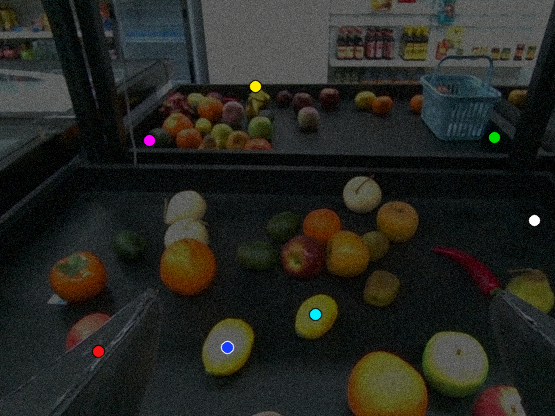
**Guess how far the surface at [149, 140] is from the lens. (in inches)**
52.8 in

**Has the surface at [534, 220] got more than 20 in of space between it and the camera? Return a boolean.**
True

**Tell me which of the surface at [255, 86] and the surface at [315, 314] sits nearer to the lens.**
The surface at [315, 314]

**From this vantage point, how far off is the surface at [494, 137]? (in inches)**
53.2 in

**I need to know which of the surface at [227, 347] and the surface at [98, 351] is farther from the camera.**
The surface at [227, 347]

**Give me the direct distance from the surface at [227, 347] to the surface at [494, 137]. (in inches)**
47.7 in

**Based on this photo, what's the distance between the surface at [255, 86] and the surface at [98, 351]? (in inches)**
75.2 in

